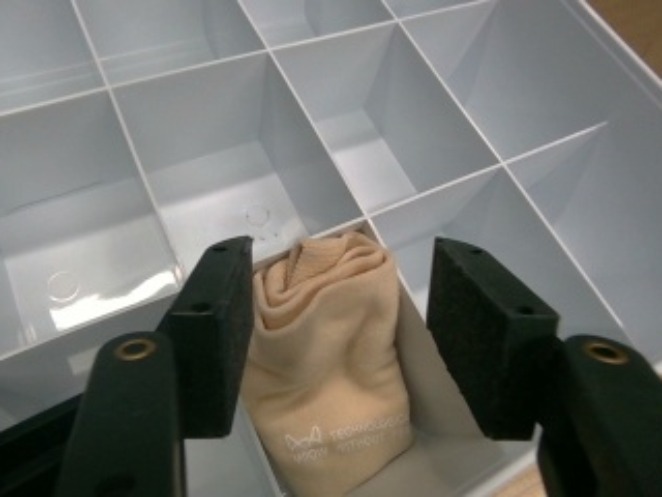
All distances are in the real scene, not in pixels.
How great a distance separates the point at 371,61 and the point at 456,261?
5.93 inches

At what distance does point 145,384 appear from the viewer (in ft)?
0.190

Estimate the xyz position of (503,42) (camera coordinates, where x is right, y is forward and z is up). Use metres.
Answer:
(0.083, 0.223, 0.100)

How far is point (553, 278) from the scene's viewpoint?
0.562ft

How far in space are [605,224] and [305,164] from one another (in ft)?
0.460

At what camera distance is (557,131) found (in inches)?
8.46

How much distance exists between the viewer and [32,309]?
16.7cm

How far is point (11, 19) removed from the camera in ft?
0.619

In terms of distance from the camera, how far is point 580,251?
0.224 meters

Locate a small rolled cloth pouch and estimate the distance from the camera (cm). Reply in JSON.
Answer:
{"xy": [332, 363], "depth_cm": 14.3}

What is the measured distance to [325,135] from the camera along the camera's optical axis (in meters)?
0.232

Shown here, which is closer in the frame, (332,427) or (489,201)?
(332,427)

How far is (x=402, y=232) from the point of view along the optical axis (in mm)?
187

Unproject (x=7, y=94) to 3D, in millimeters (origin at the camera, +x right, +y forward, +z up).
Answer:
(-154, 203, 74)

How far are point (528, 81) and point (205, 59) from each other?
163mm

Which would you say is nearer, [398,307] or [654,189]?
[398,307]
